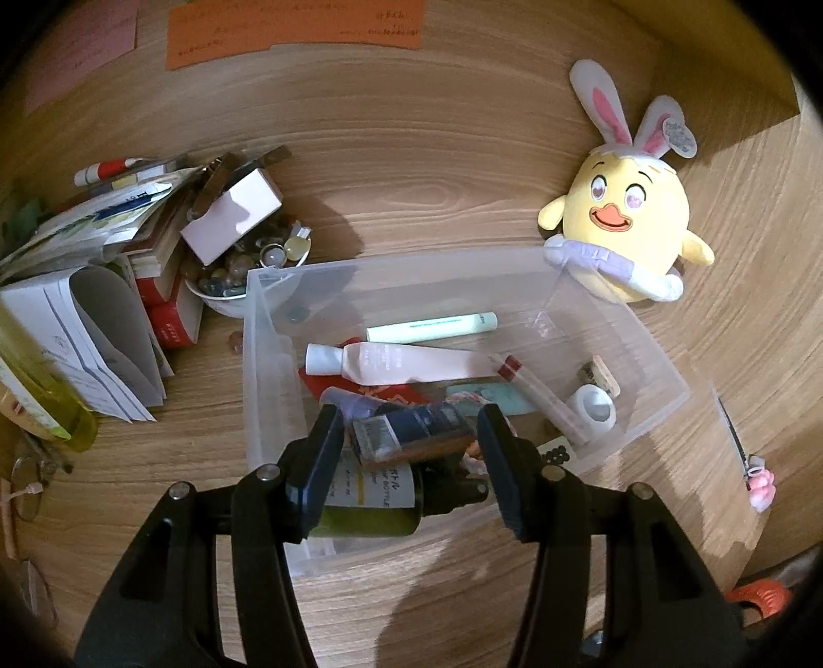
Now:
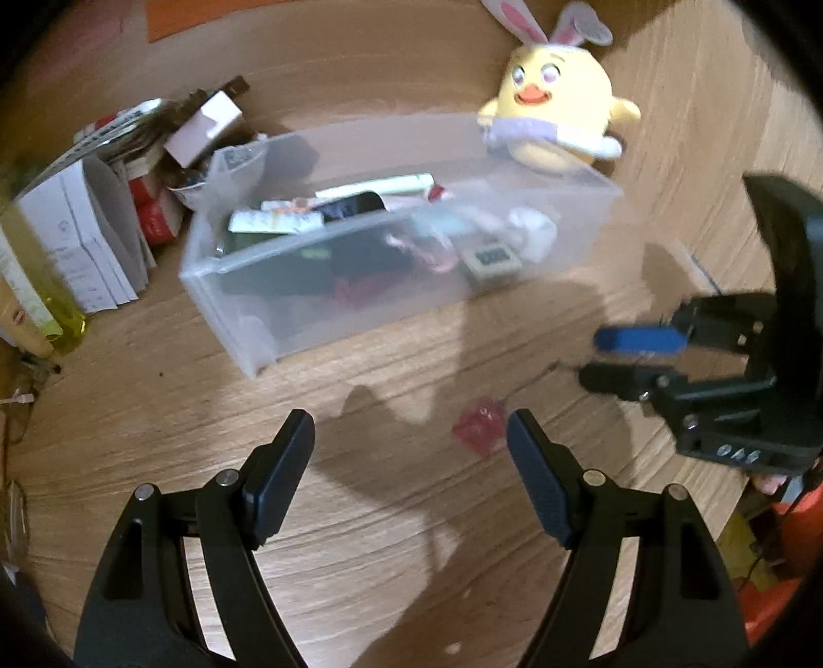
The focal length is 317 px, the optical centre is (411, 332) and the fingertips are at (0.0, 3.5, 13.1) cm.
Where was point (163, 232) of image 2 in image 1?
[181, 337]
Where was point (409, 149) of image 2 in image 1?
[474, 279]
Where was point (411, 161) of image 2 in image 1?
[476, 292]
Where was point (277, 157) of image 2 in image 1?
[320, 278]
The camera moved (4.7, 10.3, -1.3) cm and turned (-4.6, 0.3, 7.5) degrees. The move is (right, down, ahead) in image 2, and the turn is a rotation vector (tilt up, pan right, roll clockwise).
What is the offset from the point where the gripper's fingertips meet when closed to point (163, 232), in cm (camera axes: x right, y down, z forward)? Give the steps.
In image 1: (181, 337)
Lens distortion: too large to triangulate
Estimated depth ≈ 21.0 cm
Right of the camera ≈ -22.4 cm
Down from the camera ≈ -9.1 cm
Offset = (right, down, depth) - fingertips = (-22.4, -9.1, 21.0) - (0.0, 3.5, 13.1) = (-22.4, -12.6, 7.9) cm
Between the fingers? no
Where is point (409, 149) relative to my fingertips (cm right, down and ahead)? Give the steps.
In image 1: (474, 279)
Lens distortion: too large to triangulate
Estimated depth ≈ 25.2 cm
Right of the camera ≈ -0.2 cm
Down from the camera ≈ -16.5 cm
Offset = (right, down, depth) - fingertips = (-0.2, -16.5, 25.2) - (0.0, 3.5, 13.1) = (-0.2, -20.0, 12.1) cm
Between the fingers? no
